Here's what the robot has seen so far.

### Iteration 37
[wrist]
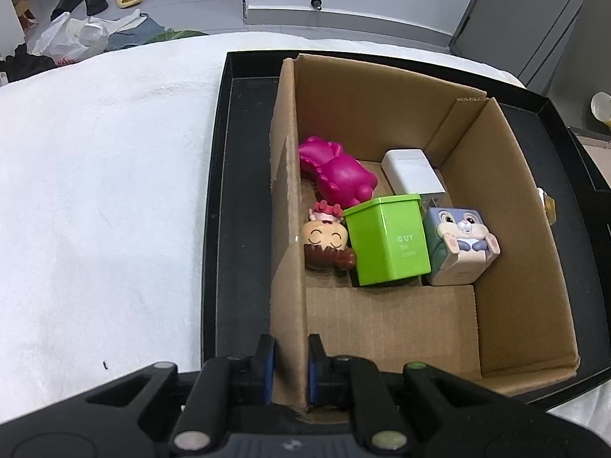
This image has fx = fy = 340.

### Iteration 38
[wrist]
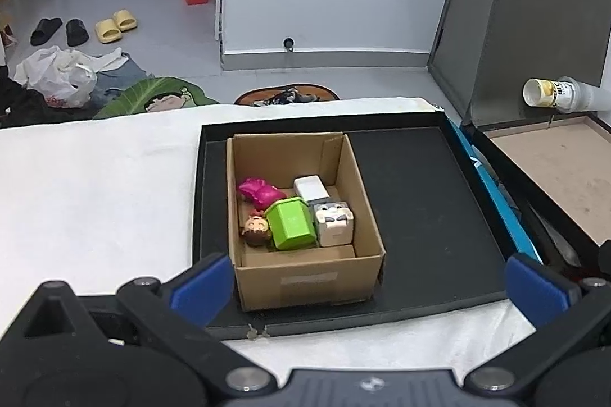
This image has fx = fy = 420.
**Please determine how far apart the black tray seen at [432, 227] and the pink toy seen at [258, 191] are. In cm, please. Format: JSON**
{"answer_cm": 24.9}

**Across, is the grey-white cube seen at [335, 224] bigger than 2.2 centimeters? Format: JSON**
{"answer": true}

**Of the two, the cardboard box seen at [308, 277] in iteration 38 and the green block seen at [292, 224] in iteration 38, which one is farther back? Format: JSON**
{"answer": "green block"}

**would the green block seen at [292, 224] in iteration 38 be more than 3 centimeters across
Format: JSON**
{"answer": true}

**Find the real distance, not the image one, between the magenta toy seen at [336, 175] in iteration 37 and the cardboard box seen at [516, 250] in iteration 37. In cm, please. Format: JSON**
{"answer_cm": 13.3}

